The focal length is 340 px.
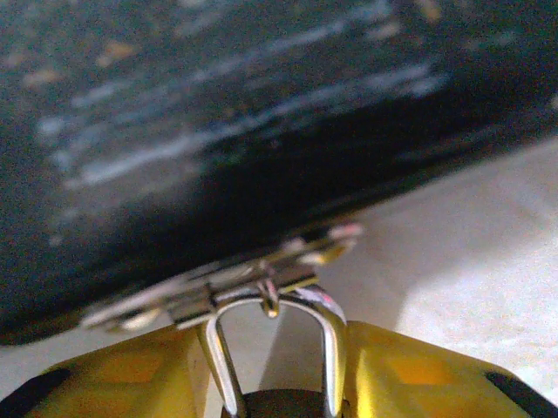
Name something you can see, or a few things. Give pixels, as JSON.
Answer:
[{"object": "blurred latch", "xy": [262, 274]}, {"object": "dark blue box", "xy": [219, 131]}, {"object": "padlock", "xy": [329, 326]}]

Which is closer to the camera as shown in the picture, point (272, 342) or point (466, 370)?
point (466, 370)

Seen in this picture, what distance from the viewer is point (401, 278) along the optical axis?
10.1 centimetres

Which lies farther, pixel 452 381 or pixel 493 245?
pixel 493 245

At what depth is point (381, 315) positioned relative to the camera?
10.0cm

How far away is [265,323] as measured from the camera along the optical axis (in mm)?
102

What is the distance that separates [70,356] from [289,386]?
68 millimetres

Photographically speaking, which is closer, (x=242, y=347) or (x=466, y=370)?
(x=466, y=370)

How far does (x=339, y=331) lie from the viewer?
0.08 meters

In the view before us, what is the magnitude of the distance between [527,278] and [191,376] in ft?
0.32

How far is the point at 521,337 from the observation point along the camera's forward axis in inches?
3.83

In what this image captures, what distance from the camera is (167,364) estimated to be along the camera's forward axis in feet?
0.22

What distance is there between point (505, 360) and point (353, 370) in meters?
0.05

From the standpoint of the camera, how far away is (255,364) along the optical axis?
0.10 metres

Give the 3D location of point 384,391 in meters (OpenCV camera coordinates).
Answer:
(0.019, 0.031, 0.059)

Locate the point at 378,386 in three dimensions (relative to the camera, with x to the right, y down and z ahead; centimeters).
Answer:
(1.9, 3.2, 6.2)

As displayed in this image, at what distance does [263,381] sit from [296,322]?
0.02 meters

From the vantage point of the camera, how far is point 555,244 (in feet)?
0.33
